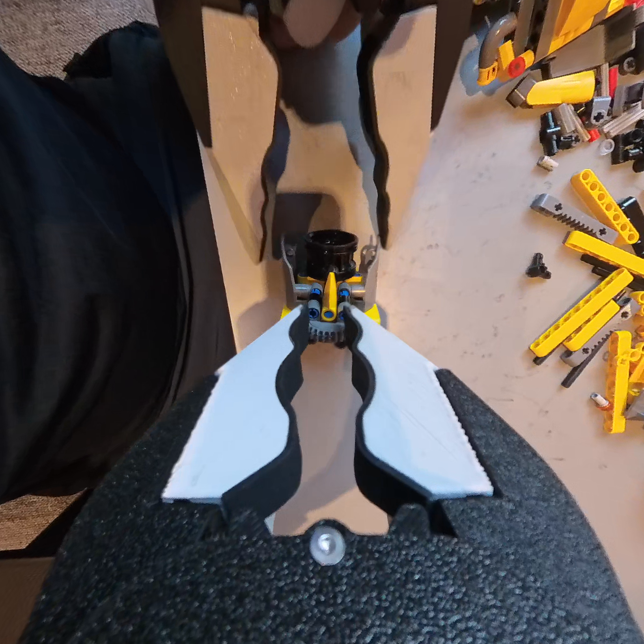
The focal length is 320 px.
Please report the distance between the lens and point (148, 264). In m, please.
Somewhere near 0.274 m.
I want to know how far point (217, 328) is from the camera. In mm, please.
Looks like 304 mm.
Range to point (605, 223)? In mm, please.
Somewhere near 199 mm.
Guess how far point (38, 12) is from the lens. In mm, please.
Roughly 827 mm from the viewpoint.
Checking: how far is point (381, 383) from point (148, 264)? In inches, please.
Best guess: 10.0 in.
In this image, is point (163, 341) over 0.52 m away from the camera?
no
